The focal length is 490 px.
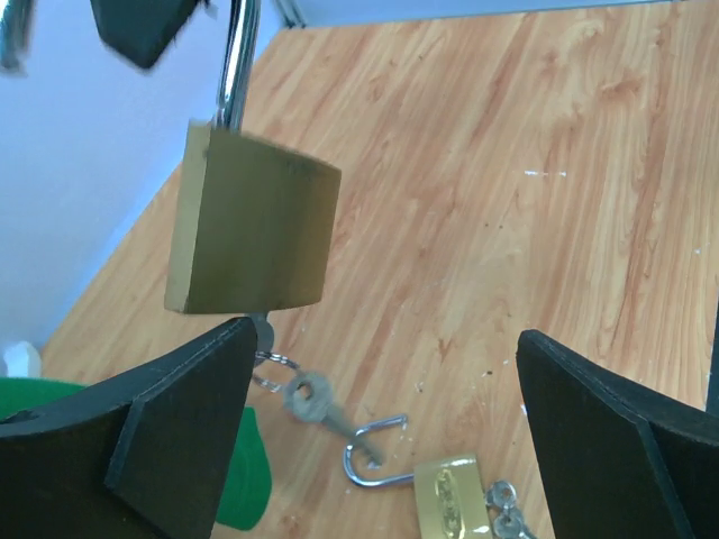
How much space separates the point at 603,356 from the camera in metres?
0.375

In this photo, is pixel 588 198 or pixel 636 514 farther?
pixel 588 198

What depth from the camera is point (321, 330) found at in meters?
0.488

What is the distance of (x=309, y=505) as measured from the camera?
0.397m

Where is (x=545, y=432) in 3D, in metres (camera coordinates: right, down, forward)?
(0.046, 0.040, 0.116)

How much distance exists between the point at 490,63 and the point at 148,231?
51.3 centimetres

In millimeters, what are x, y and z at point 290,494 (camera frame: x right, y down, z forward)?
(-58, 189, 408)

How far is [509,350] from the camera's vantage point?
0.407 m

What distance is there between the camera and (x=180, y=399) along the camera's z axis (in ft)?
0.323

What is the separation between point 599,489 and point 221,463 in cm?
8.8

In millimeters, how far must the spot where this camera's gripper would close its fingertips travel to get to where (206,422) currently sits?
58

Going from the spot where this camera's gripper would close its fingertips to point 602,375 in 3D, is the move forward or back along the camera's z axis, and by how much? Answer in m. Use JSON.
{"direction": "back", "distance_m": 0.051}

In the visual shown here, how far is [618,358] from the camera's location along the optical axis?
371 mm

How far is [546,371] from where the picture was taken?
117 mm

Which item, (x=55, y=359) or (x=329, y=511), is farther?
(x=55, y=359)

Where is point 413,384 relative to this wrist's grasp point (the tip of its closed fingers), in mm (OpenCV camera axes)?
(41, 81, 273)

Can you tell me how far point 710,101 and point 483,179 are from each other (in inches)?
9.39

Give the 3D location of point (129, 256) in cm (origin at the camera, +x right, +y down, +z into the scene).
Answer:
(-30.9, -1.7, 66.9)

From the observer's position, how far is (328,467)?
0.409 metres

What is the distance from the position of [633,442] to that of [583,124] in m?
0.517

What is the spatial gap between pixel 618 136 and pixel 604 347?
23.9 centimetres

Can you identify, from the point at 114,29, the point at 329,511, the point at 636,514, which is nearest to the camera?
the point at 636,514

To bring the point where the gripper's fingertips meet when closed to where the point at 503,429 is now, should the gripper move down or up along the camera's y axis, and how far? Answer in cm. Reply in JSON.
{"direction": "down", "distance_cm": 10.6}

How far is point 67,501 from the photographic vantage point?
2.61 inches

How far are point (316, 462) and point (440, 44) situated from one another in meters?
0.578

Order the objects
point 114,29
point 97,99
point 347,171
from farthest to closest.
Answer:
point 97,99, point 347,171, point 114,29

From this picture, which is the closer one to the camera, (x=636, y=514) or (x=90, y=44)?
(x=636, y=514)
